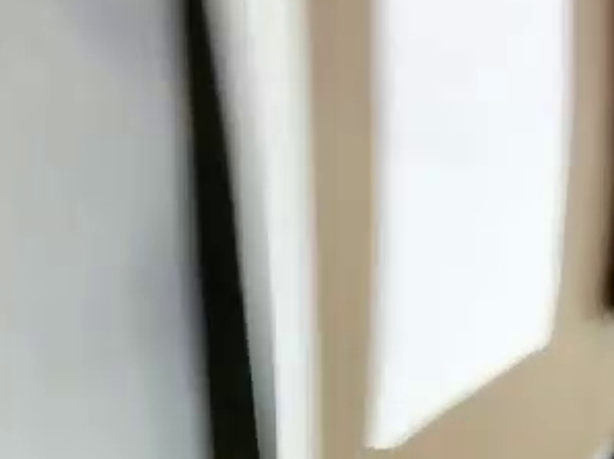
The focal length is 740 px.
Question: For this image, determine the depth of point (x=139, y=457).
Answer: 26 centimetres

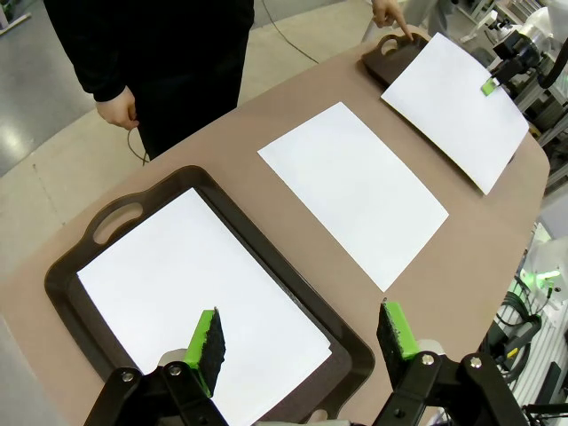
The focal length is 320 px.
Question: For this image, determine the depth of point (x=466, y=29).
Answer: 263 centimetres

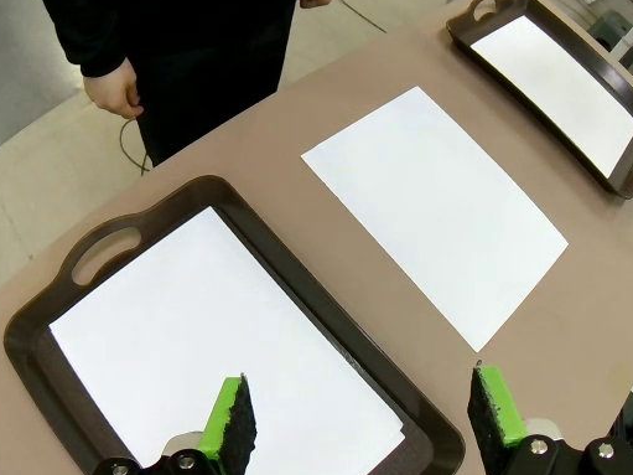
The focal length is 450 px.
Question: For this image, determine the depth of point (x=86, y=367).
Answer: 38 centimetres

